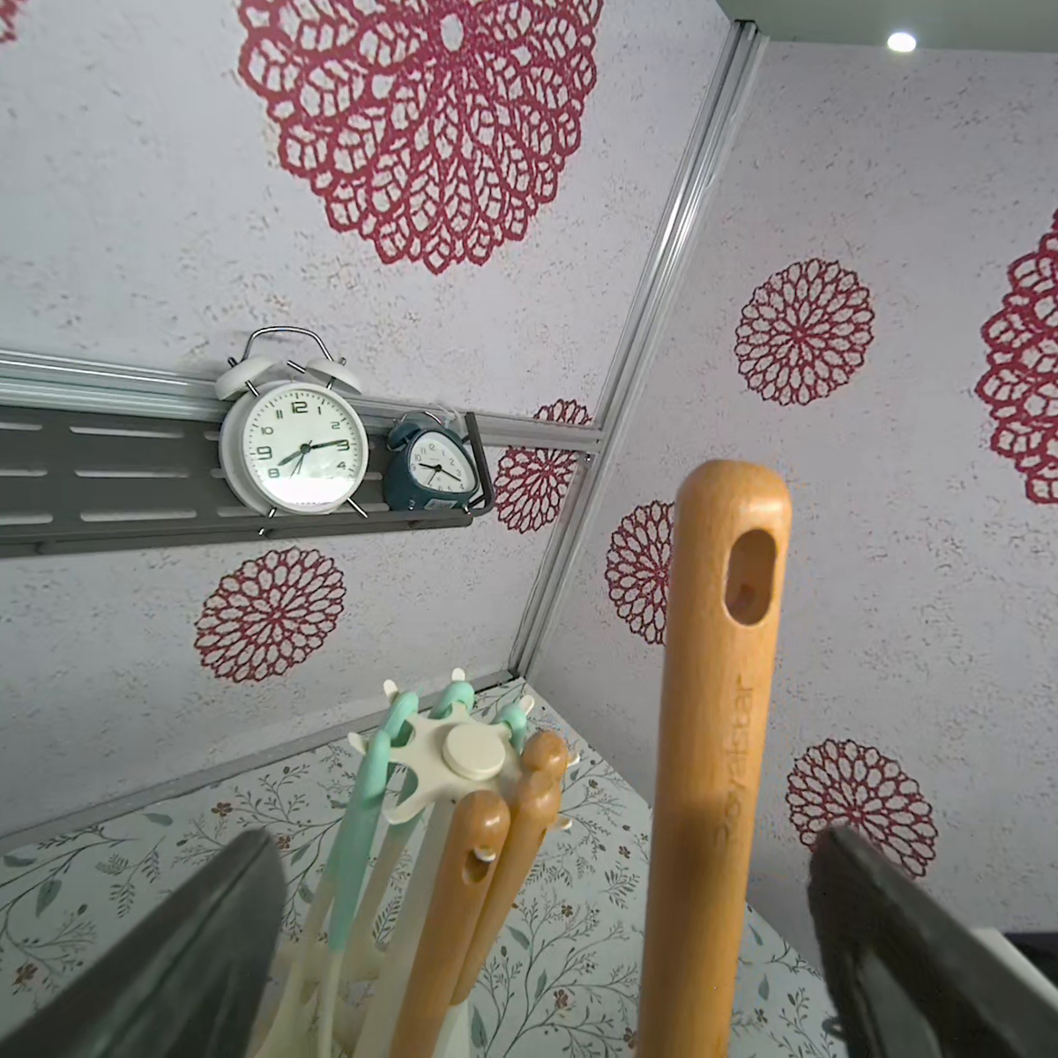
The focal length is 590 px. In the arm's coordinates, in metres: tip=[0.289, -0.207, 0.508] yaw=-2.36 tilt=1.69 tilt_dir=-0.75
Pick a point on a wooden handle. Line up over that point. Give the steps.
Wooden handle: at (476, 835)
Spot straight below the gripper: (562, 858)
Gap right in the image ≈ 0.000 m
Gap up in the image ≈ 0.093 m
Image right, in the arm's axes = (cos(yaw), sin(yaw)) = (cos(-2.36), sin(-2.36)) = (-0.710, -0.704)
Image up, in the arm's axes = (-sin(yaw), cos(yaw)) = (0.704, -0.710)
Move = gap right × image right + gap up × image up = 0.000 × (-0.710, -0.704) + 0.093 × (0.704, -0.710) = (0.065, -0.066) m
Target = tip + move = (0.289, -0.207) + (0.065, -0.066) = (0.354, -0.273) m
Distance to move = √(0.065² + (-0.066)²) = 0.093 m
Lined up already (within 0.02 m)? 0.093 ≥ 0.02, so no
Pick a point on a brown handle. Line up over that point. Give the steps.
Brown handle: at (535, 802)
Spot straight below the gripper: (562, 858)
Gap right in the image ≈ 0.019 m (measured parallel to the ground, though from here the point appears left of the landing spot)
Gap up in the image ≈ 0.109 m
Image right, in the arm's axes = (cos(yaw), sin(yaw)) = (cos(-2.36), sin(-2.36)) = (-0.710, -0.704)
Image up, in the arm's axes = (-sin(yaw), cos(yaw)) = (0.704, -0.710)
Move = gap right × image right + gap up × image up = 0.019 × (-0.710, -0.704) + 0.109 × (0.704, -0.710) = (0.063, -0.091) m
Target = tip + move = (0.289, -0.207) + (0.063, -0.091) = (0.352, -0.298) m
Distance to move = √(0.063² + (-0.091)²) = 0.111 m
Lined up already (within 0.02 m)? 0.111 ≥ 0.02, so no
